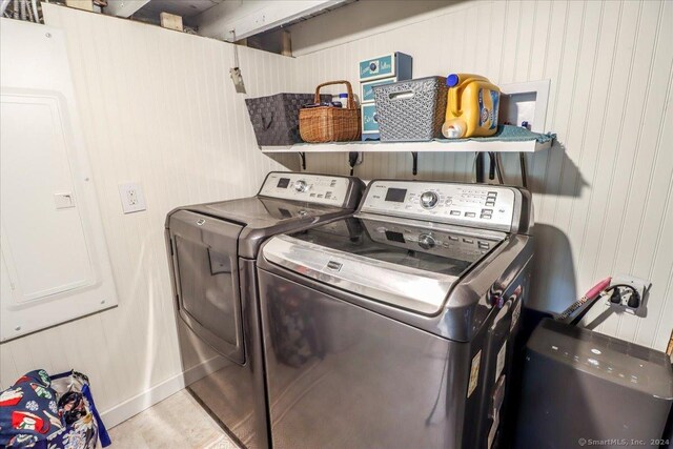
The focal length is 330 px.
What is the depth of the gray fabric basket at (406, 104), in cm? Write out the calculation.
Opposite edges: (375, 106), (445, 106)
Actual span ≈ 26.9 cm
Span in pixels = 445 - 375 = 70 px
Distance from the camera = focal length * actual span / span in pixels = 330 * 26.9 / 70 = 126.8 cm
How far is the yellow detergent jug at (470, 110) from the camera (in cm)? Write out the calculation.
Opposite edges: (466, 73), (466, 138)
Actual span ≈ 23.8 cm
Span in pixels = 138 - 73 = 65 px
Distance from the camera = focal length * actual span / span in pixels = 330 * 23.8 / 65 = 120.8 cm
